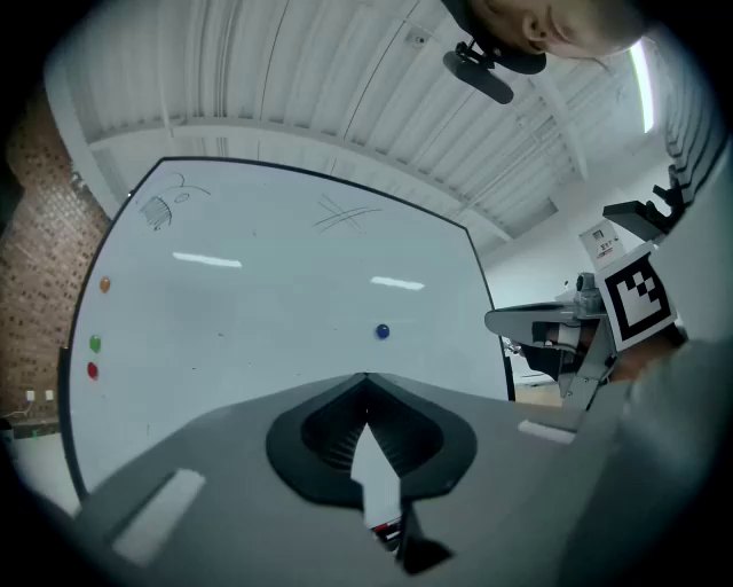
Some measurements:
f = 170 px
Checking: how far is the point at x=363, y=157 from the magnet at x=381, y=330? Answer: 154.4 cm
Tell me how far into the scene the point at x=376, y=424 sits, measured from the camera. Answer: 9.2 cm
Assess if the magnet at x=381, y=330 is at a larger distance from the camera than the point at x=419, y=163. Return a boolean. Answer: false
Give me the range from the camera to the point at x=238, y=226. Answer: 28.9 cm
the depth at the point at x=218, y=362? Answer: 20.4 cm
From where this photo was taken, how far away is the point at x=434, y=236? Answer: 55.2 cm
